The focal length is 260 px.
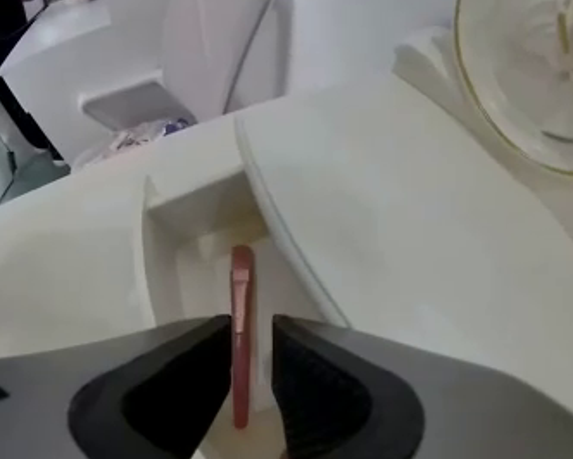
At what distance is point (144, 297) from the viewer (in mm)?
103

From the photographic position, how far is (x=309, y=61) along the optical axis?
0.988 feet

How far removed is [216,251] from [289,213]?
88 millimetres

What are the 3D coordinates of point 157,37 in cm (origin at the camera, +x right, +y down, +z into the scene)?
(-35.8, -54.3, 55.7)

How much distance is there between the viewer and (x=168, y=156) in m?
0.240

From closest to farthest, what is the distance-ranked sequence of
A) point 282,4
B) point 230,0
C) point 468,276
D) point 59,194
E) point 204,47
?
point 468,276
point 59,194
point 282,4
point 230,0
point 204,47

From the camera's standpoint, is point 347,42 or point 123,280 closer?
point 123,280

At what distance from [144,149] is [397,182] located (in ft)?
0.813

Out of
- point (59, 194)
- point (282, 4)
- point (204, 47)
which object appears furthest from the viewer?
point (204, 47)

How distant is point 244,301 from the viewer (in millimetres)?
154

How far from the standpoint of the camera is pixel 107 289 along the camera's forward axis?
176 millimetres

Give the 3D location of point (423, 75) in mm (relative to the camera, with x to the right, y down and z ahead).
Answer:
(95, -99, 147)

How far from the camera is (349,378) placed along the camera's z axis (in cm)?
7.2

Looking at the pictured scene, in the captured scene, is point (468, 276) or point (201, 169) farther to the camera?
point (201, 169)

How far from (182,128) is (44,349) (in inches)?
25.90

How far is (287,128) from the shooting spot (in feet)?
0.445

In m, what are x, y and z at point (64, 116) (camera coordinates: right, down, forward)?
(-0.700, -0.341, 0.595)

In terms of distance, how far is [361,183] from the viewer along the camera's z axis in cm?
12.0

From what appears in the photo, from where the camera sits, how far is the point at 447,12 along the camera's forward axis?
5.24 inches

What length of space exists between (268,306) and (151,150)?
0.201 m

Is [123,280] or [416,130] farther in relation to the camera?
[123,280]

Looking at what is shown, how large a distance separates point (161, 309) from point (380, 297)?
0.313 feet

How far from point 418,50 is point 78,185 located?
0.323 meters
